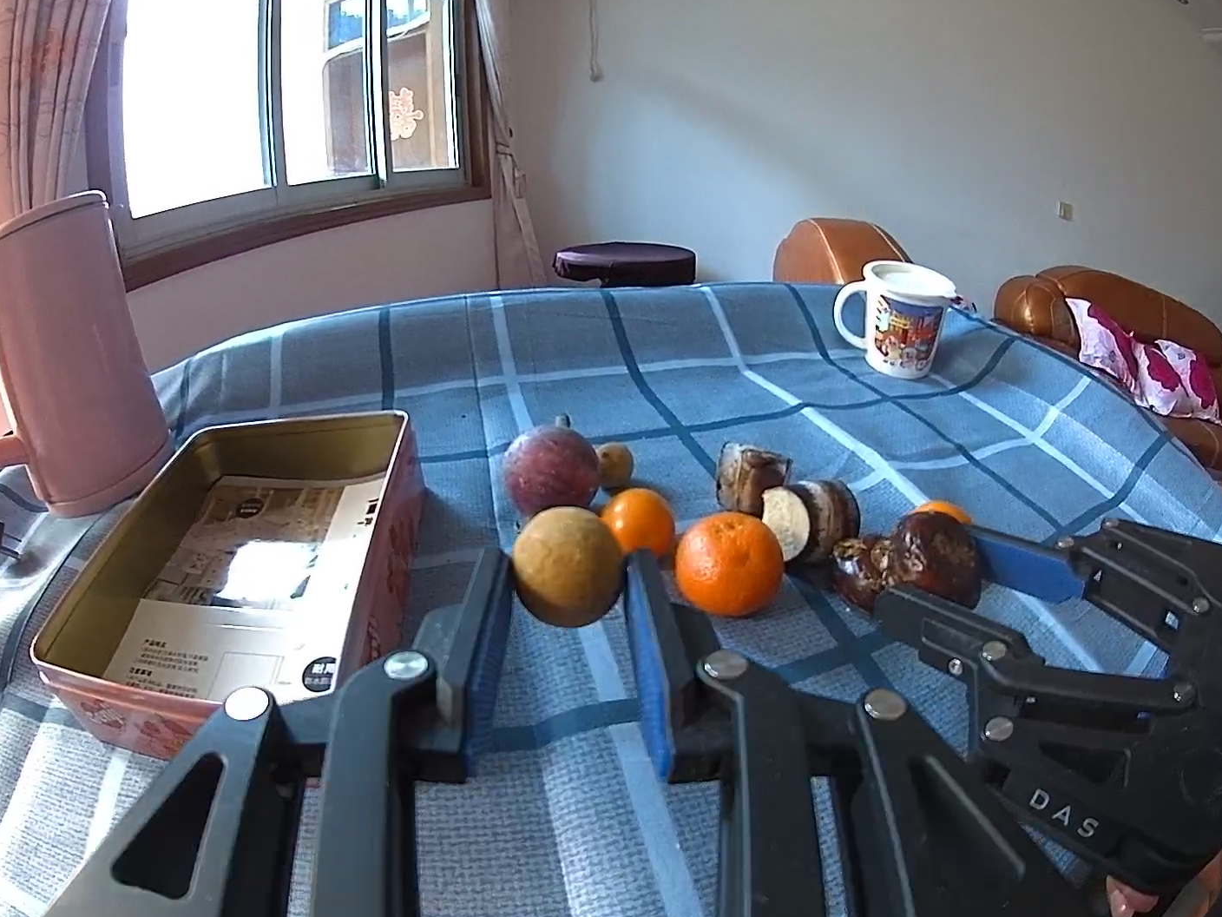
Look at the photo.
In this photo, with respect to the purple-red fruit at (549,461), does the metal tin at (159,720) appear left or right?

Left

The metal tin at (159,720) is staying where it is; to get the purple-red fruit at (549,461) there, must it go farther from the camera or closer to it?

Closer

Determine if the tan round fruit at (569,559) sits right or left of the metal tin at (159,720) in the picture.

Right

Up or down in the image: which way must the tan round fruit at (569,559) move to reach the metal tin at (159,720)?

Down

